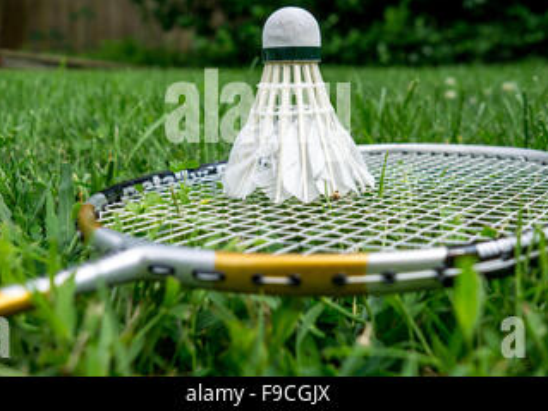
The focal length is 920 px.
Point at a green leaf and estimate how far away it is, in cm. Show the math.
Location: (468, 298)
Opposite edges: (468, 258), (468, 339)
Apparent size = 339 − 258 = 81 px
Real size ≈ 2.8 cm
Distance from the camera = focal length × real size / apparent size = 920 × 2.8 / 81 = 31.8 cm
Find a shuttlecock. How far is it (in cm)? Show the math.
Location: (294, 124)
Opposite edges: (287, 7), (299, 200)
Apparent size = √((299 − 287)² + (200 − 7)²) = 193 px
Real size ≈ 8.9 cm
Distance from the camera = focal length × real size / apparent size = 920 × 8.9 / 193 = 42.4 cm
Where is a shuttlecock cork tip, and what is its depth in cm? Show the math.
Location: (291, 36)
Opposite edges: (263, 35), (320, 38)
Apparent size = √((320 − 263)² + (38 − 35)²) = 57 px
Real size ≈ 2.6 cm
Distance from the camera = focal length × real size / apparent size = 920 × 2.6 / 57 = 42.0 cm
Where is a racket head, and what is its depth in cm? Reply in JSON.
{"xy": [353, 227], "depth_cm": 38.5}
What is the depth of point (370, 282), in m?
0.31
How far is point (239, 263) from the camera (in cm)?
31.6
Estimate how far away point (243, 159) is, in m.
0.43
